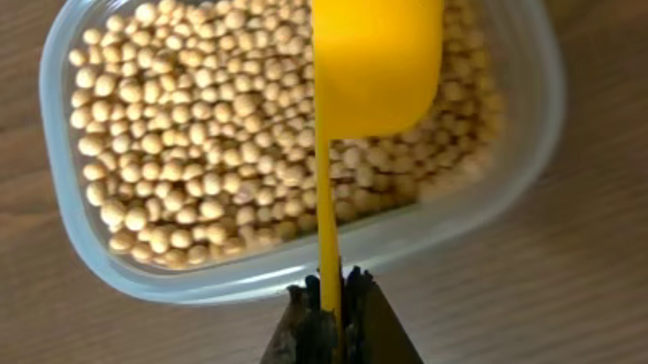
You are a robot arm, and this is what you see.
For this image, determine the depth of pixel 601,133. Tell me briefly. -> Estimated at 8.2 in.
Would you say pixel 188,97 or pixel 57,309 is farther from the camera? Tell me briefly. -> Pixel 57,309.
How far is pixel 126,148 from me, looking through this camera? Tell me briefly. -> Around 6.9 in.
Distance of pixel 183,186 from camera < 9.3 in? Reply YES or NO. -> YES.
Estimate how far from the lens pixel 197,204 is. Answer in a sentence. -> I'd estimate 6.8 in.
If I drew a straight line from pixel 183,186 to pixel 610,28, how long would it be? Tell me briefly. -> Approximately 7.1 in.
